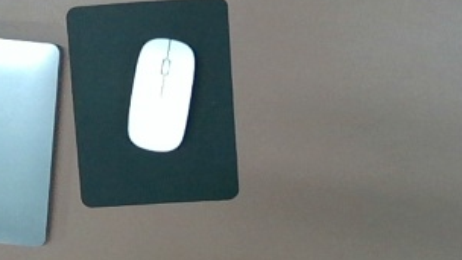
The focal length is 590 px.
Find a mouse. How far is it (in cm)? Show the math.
Pixel: (161, 95)
Endpoints: (152, 151), (170, 40)
Size in pixels = √((170 − 152)² + (151 − 40)²) = 112 px
True size ≈ 11.4 cm
Depth = focal length × true size / size in pixels = 590 × 11.4 / 112 = 60.1 cm
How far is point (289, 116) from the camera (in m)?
0.60
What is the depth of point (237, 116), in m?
0.60
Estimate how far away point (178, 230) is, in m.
0.62
